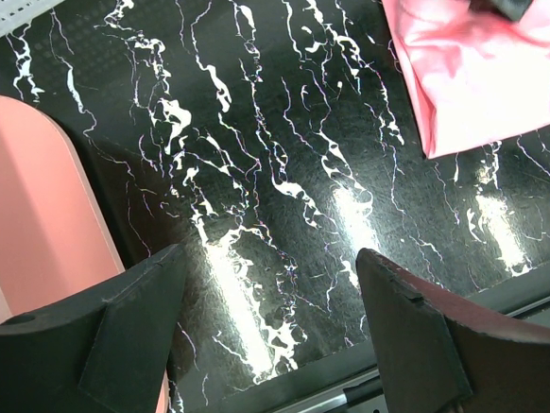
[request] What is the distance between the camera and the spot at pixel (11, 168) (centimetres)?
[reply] Looks like 34.9 cm.
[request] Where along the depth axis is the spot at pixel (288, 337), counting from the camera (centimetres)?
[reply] About 37.9 cm.
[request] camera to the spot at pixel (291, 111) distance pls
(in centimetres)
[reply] Looks like 38.6 cm.
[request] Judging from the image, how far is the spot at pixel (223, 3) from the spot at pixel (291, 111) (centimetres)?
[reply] Around 13.7 cm.
